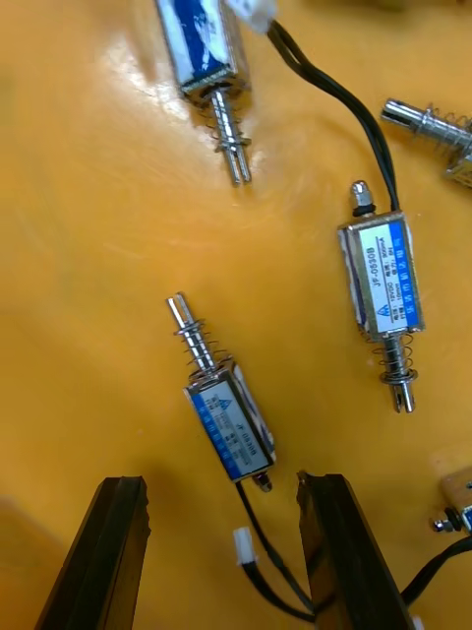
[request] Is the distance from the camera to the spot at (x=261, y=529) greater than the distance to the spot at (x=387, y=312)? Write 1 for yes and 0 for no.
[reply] 1
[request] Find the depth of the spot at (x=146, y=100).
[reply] approximately 105 mm
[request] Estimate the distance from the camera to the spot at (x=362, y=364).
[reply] approximately 111 mm
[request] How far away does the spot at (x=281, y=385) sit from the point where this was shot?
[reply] approximately 113 mm
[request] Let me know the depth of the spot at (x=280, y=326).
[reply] approximately 111 mm
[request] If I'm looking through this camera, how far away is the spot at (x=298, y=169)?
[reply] approximately 105 mm
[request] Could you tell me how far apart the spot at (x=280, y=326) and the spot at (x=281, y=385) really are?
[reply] approximately 17 mm
